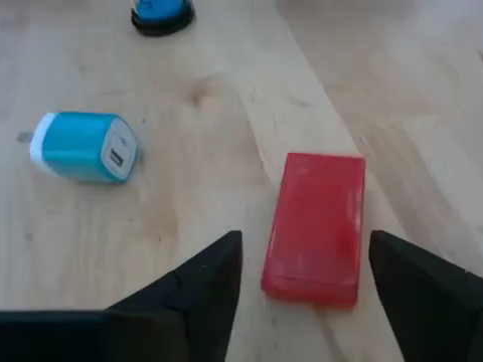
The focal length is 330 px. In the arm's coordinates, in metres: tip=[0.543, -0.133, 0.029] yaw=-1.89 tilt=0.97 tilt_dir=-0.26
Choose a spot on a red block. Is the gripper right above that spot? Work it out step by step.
Red block: at (310, 272)
Going straight down, the gripper lands at: (304, 246)
Gap right in the image: about 0.002 m
Gap up in the image: about -0.009 m
Image right, in the arm's axes = (cos(yaw), sin(yaw)) = (cos(-1.89), sin(-1.89)) = (-0.314, -0.949)
Image up, in the arm's axes = (-sin(yaw), cos(yaw)) = (0.949, -0.314)
Move = gap right * image right + gap up * image up = 0.002 * (-0.314, -0.949) + (-0.009) * (0.949, -0.314) = (-0.009, 0.001) m
Target = tip + move = (0.543, -0.133) + (-0.009, 0.001) = (0.534, -0.132) m
Length of the move = sqrt((-0.009)^2 + 0.001^2) = 0.009 m
Lined up (within 0.02 m)? 0.009 < 0.02, so yes
